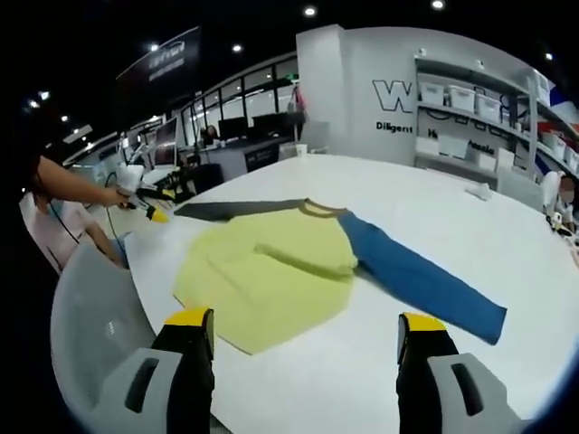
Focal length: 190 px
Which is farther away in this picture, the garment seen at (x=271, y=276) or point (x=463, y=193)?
point (x=463, y=193)
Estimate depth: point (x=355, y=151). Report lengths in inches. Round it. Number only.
102
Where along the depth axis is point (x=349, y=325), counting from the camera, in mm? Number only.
227
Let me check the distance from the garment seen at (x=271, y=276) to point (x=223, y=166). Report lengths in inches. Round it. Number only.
100
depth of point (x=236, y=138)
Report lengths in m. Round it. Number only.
2.77
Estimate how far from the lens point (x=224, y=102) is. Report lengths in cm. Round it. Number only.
404
